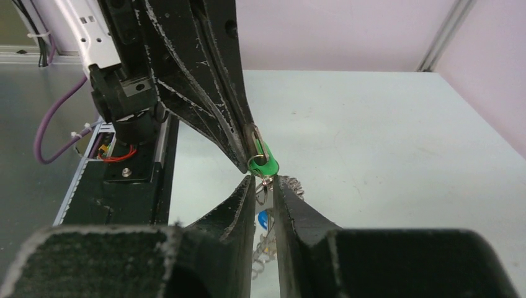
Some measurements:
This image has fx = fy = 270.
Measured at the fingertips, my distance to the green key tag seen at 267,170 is 0.3 inches.
